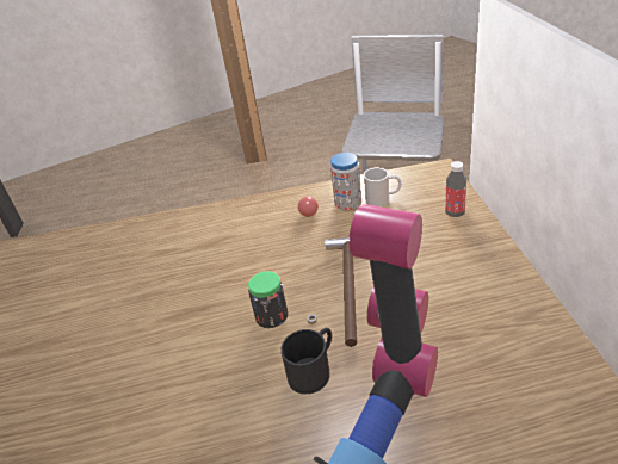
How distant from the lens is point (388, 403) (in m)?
0.81

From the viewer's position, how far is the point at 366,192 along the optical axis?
1.45 metres

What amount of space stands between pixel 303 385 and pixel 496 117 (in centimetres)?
87.4

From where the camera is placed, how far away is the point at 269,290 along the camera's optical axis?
1102mm

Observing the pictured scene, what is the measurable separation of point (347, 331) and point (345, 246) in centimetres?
26.8

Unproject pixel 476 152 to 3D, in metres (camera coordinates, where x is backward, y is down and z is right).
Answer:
(-1.581, -0.244, 0.514)

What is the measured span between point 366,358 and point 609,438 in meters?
0.44

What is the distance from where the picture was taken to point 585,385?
3.120 feet

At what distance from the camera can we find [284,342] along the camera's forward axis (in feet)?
3.35

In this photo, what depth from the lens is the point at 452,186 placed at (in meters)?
1.33

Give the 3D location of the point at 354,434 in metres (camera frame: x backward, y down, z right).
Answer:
(-0.796, 0.295, 0.068)

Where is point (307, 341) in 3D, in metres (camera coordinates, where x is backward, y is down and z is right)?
(-1.056, 0.212, -0.002)

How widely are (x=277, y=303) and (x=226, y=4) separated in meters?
2.07

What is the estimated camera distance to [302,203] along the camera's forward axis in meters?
1.43

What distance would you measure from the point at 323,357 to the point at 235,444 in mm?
208

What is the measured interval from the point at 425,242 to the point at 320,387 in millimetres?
477

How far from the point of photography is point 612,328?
1.06 metres

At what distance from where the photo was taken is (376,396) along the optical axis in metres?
0.82
